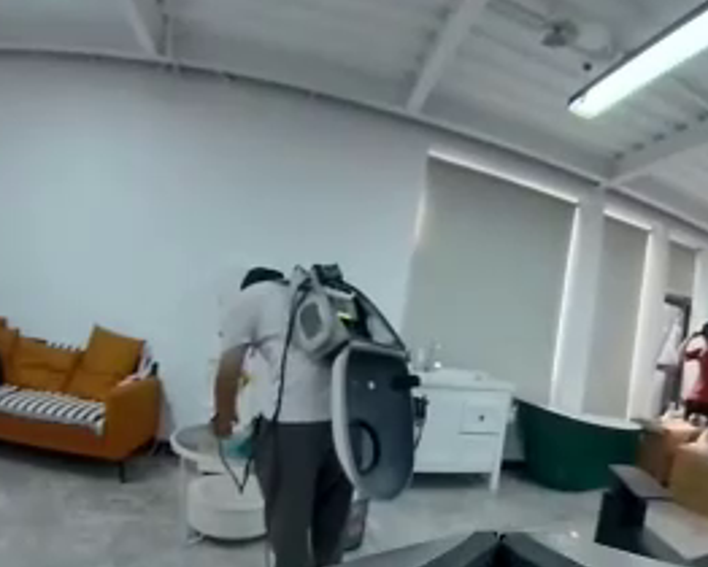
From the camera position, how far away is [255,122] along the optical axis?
303.8cm

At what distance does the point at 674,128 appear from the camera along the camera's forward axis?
7.870ft

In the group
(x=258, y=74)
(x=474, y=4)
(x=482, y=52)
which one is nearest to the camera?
(x=474, y=4)

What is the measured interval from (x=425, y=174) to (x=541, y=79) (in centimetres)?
113.3

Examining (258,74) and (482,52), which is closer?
(482,52)

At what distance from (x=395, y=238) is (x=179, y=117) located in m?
1.801

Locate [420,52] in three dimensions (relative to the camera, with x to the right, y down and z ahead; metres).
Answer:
(0.357, -1.532, 2.561)

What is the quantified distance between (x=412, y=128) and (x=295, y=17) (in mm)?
1197

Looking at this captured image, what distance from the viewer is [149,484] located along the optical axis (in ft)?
7.176

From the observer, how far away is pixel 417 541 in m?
1.817

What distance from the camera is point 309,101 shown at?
122.19 inches

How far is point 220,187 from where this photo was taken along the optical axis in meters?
2.968

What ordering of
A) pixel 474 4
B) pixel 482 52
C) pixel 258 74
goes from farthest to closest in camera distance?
pixel 258 74
pixel 482 52
pixel 474 4

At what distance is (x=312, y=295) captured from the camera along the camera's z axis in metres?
1.261

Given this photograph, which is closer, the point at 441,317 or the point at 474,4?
the point at 474,4

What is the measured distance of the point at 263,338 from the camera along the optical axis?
1.352 metres

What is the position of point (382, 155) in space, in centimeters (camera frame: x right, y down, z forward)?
(18.9, -98.7, 316.1)

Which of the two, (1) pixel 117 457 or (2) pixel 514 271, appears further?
(2) pixel 514 271

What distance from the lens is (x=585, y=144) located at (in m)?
3.056

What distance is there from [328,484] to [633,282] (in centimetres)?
369.8

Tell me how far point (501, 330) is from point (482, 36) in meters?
2.219

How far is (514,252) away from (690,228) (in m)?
2.361

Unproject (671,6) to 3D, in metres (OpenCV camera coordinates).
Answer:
(1.431, -1.476, 1.453)
